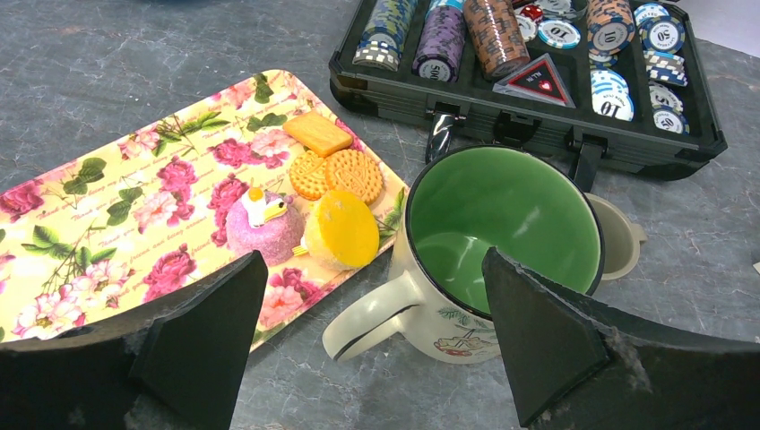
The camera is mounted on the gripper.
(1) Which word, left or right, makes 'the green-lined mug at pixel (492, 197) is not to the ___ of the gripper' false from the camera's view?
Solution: right
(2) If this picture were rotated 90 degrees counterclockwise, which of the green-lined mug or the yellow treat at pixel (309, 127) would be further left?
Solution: the yellow treat
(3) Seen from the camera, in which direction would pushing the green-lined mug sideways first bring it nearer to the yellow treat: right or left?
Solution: left
